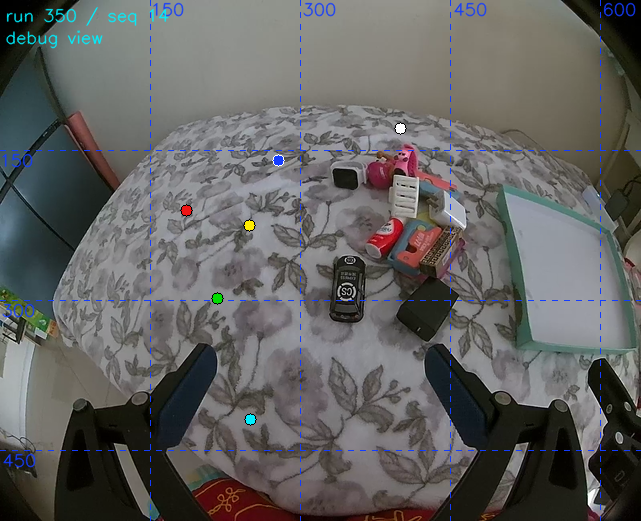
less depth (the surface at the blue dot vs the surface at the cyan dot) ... The surface at the cyan dot.
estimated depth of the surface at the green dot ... 28 centimetres.
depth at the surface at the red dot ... 37 centimetres.
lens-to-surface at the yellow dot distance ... 33 centimetres.
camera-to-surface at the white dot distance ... 41 centimetres.
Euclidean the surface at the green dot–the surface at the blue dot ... 27 centimetres.
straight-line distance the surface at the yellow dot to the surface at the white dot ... 35 centimetres.
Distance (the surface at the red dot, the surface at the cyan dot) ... 34 centimetres.
